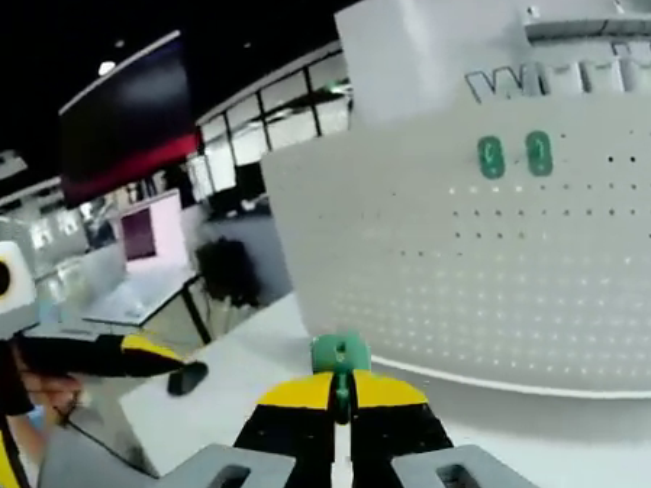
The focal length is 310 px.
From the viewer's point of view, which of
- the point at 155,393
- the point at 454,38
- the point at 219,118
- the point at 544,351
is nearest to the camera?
the point at 544,351

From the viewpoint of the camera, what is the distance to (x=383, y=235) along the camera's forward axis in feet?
1.307

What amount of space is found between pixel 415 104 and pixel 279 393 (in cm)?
274.1

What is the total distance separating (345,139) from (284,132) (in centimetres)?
435.1

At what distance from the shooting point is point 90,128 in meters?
0.670

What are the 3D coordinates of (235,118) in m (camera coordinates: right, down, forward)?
(-1.616, -2.211, 4.960)

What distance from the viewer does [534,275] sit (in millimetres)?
282

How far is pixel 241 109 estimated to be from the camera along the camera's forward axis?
4802mm

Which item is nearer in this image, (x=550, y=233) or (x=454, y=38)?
(x=550, y=233)

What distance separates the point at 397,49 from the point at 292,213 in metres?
2.526

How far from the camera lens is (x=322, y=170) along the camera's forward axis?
425 mm

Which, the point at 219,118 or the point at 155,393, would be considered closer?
the point at 155,393

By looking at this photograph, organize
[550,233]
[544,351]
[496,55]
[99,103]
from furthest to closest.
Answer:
[496,55] → [99,103] → [544,351] → [550,233]

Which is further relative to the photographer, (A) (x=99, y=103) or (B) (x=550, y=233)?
(A) (x=99, y=103)

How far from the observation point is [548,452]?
0.221 meters

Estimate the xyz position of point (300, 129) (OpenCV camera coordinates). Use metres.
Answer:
(-0.366, -1.637, 4.190)

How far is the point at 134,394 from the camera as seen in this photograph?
19.54 inches

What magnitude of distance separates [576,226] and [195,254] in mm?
3333

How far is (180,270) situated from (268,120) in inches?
166.63

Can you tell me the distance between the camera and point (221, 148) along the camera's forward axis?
5431 mm

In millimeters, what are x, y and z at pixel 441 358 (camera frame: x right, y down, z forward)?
(168, 170, 407)

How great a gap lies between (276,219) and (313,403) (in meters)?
0.470

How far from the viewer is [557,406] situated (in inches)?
10.85
